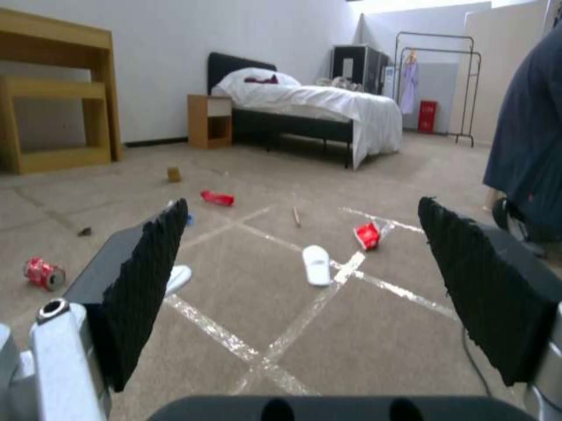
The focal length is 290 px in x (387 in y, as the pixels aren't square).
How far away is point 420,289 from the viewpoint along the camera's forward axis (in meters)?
1.022

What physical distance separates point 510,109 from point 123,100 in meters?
3.071

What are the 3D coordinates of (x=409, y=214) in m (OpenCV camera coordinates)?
(0.771, 0.012, 1.722)

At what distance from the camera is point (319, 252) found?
119.6 cm

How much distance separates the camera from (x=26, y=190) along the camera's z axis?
5.463 feet

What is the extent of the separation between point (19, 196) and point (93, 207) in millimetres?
469

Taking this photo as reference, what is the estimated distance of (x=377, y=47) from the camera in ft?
22.320

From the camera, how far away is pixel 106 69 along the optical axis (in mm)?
2295

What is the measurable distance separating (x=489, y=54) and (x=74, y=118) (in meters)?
6.546

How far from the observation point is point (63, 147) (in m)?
2.473

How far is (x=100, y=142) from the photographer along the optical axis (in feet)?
7.737

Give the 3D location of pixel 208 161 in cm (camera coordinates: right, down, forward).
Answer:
(-67.4, -34.6, 262.8)

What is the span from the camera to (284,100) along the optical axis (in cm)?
303.5

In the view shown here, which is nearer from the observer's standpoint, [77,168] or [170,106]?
[77,168]

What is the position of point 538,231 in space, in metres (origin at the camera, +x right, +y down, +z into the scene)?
(1.161, 0.066, 1.284)

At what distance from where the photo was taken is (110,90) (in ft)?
7.608

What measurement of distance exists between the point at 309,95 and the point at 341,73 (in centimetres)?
356.9

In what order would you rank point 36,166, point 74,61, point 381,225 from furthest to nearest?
point 74,61 → point 36,166 → point 381,225

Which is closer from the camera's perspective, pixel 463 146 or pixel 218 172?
pixel 218 172

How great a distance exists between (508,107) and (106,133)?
2710 millimetres

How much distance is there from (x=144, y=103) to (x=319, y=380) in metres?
3.023

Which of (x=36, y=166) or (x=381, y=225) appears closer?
(x=381, y=225)

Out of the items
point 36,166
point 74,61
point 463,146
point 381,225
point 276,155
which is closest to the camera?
point 381,225
